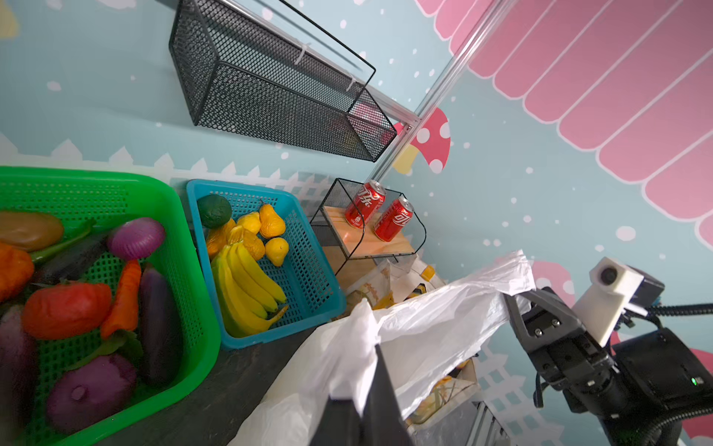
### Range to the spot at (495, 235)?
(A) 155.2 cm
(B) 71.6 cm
(B)

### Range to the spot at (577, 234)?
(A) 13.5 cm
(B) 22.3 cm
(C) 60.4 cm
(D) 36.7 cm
(C)

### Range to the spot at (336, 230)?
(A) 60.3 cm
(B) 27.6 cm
(A)

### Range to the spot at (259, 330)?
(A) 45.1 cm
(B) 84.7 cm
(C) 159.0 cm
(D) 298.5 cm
(A)

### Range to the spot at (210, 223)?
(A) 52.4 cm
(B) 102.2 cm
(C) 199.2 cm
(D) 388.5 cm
(A)

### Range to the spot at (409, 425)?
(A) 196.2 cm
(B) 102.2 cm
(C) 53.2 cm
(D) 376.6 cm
(C)

